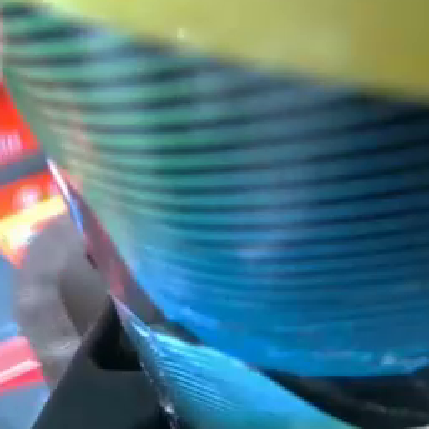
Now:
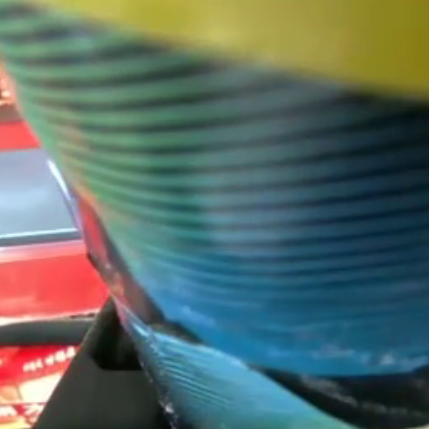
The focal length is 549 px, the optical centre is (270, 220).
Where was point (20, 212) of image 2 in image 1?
out of view
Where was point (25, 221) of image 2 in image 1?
out of view
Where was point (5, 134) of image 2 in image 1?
out of view
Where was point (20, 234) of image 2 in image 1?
out of view
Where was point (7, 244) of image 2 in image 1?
out of view
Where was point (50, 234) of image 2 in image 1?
out of view
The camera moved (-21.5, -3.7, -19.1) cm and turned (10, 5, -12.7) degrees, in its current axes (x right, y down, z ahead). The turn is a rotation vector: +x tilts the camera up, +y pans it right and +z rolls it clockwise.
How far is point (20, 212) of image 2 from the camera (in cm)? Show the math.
In image 1: out of view, so can't triangulate
Depth by eye ≈ 28.2 cm
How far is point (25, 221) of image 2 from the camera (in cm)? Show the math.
In image 1: out of view, so can't triangulate
Depth by eye ≈ 28.0 cm
